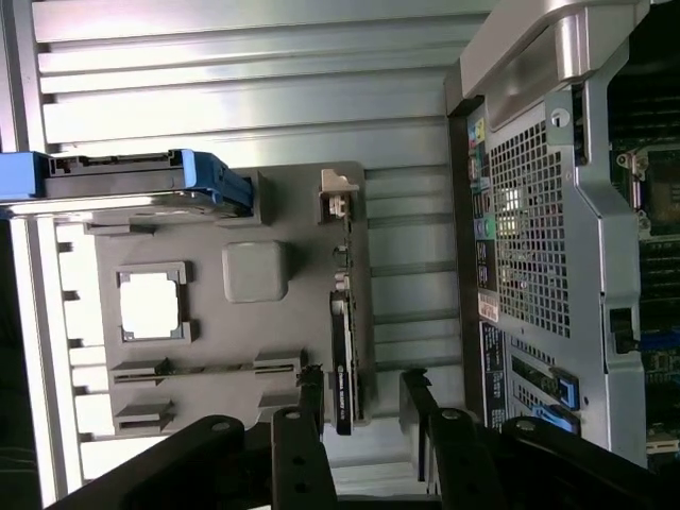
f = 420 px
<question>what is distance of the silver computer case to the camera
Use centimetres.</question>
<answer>22.9 cm</answer>
